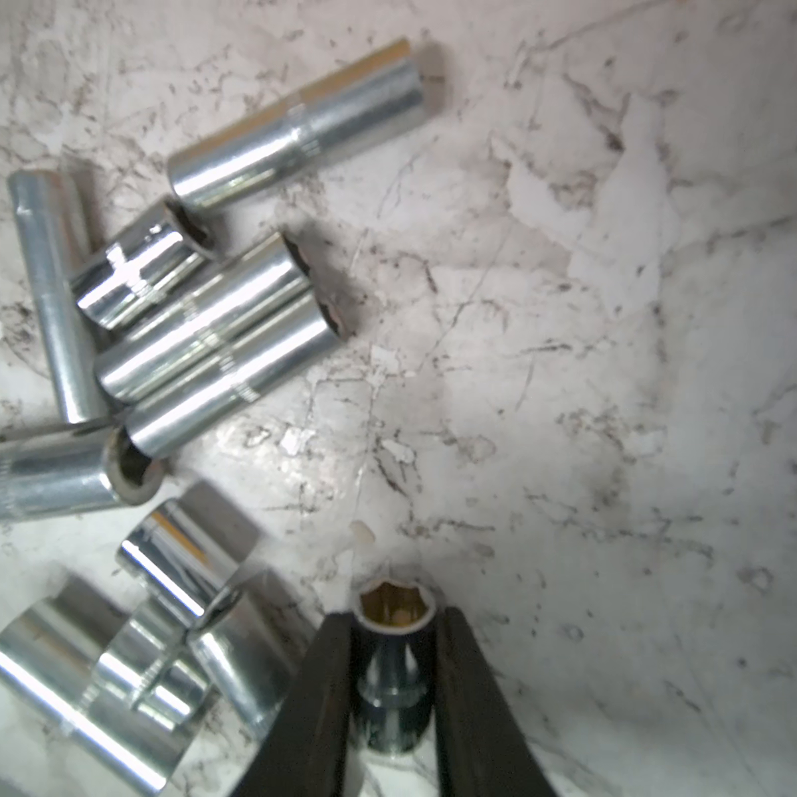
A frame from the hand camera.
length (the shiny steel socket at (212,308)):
0.048 meters.
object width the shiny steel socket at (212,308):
0.014 meters.
